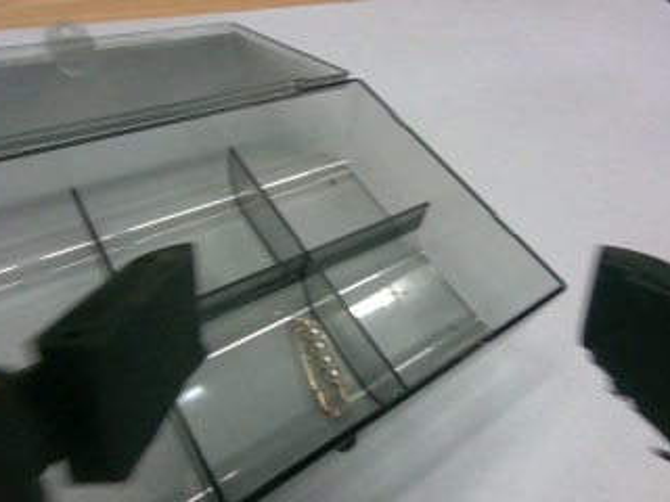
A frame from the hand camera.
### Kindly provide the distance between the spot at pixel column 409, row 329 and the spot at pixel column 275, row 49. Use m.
0.194 meters.

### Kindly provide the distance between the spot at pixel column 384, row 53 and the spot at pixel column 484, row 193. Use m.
0.129 meters.

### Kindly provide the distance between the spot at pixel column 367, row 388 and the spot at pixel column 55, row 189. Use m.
0.131 meters.

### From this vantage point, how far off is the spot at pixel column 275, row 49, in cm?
27.8 centimeters.

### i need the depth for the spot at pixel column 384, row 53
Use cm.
30.2 centimeters.

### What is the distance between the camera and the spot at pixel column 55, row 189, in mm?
163 millimeters.

